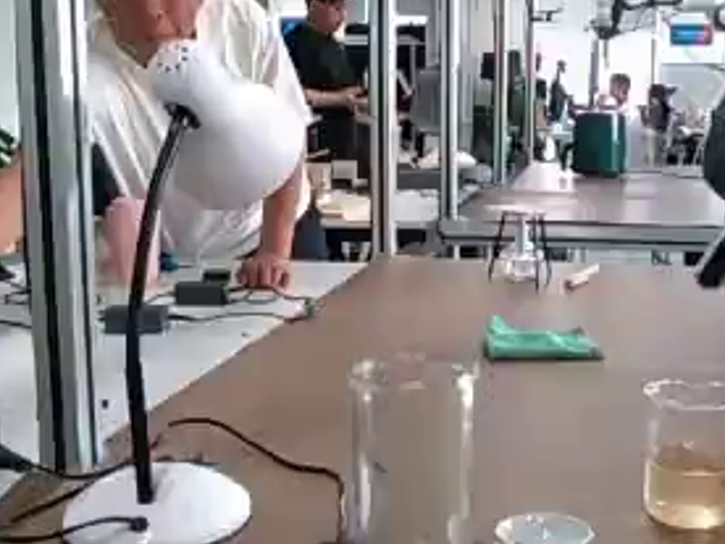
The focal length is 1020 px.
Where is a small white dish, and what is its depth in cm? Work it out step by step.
Position in the image: (552, 540)
Edges: (503, 542), (589, 542)
Size in pixels = 589 - 503 = 86 px
Physical size ≈ 5.9 cm
Distance = focal length * physical size / size in pixels = 1020 * 5.9 / 86 = 70.0 cm
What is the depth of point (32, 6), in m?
0.795
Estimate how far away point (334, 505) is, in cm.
80.4
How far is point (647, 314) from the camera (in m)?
1.532
